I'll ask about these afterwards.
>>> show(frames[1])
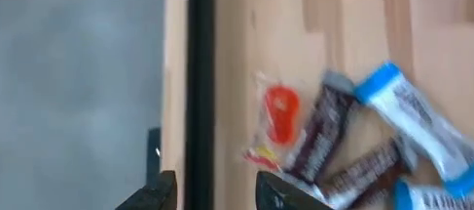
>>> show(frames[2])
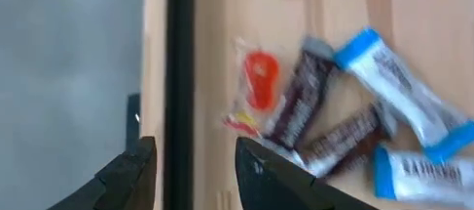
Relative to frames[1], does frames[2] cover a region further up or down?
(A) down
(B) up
A
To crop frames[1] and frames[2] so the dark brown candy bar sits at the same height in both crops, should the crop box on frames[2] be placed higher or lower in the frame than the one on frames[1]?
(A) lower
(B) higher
B
